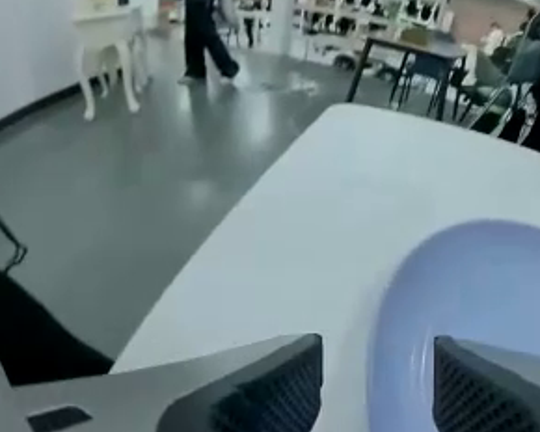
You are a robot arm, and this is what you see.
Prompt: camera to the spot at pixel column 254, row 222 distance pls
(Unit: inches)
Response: 9.7 in

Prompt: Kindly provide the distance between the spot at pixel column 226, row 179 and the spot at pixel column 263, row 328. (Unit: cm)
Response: 166.6 cm

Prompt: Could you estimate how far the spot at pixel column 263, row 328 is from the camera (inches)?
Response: 7.1 in

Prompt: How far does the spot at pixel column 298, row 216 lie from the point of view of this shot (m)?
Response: 0.247 m

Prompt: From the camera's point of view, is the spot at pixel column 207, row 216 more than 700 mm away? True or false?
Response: true

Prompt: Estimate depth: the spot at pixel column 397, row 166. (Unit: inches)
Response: 11.6 in

